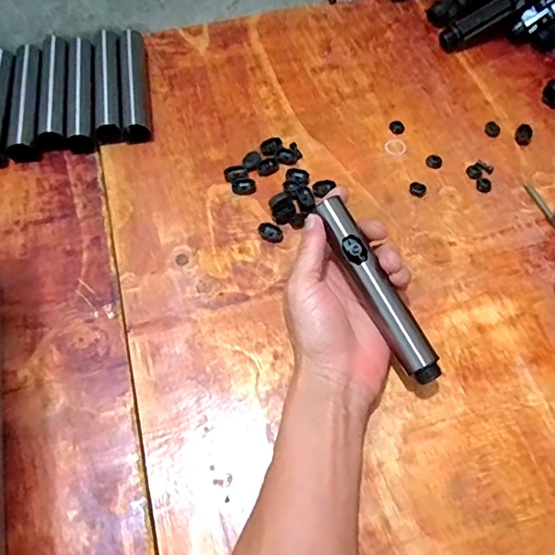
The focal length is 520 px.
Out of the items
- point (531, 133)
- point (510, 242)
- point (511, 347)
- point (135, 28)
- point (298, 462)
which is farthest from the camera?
point (135, 28)

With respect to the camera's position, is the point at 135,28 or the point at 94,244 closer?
the point at 94,244

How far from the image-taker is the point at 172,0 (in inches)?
22.00

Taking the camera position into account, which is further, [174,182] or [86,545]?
[174,182]

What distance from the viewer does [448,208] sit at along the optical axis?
47.1 centimetres

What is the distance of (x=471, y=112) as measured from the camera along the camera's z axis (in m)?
0.52

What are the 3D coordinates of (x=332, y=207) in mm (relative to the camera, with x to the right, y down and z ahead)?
(41, -53, 391)

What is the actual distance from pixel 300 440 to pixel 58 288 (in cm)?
24.2

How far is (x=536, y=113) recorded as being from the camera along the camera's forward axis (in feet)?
1.70

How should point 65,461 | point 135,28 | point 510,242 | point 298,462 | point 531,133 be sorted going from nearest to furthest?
point 298,462
point 65,461
point 510,242
point 531,133
point 135,28

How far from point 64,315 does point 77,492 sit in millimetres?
139

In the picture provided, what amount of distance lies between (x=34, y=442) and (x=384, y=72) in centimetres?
47.9

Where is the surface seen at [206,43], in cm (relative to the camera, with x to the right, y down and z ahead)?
(-7.9, -25.9, 57.2)

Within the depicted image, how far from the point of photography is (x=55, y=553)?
34.1 cm

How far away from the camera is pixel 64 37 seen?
0.55 metres

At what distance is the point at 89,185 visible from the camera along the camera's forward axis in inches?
19.13

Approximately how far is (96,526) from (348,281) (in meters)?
0.25

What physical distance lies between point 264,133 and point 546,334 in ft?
1.02

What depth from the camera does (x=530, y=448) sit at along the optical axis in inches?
14.65

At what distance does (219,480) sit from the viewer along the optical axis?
368 millimetres

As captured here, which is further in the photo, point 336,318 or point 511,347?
point 511,347

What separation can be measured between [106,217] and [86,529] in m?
0.26

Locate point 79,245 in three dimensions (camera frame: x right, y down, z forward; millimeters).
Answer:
(-174, -28, 454)
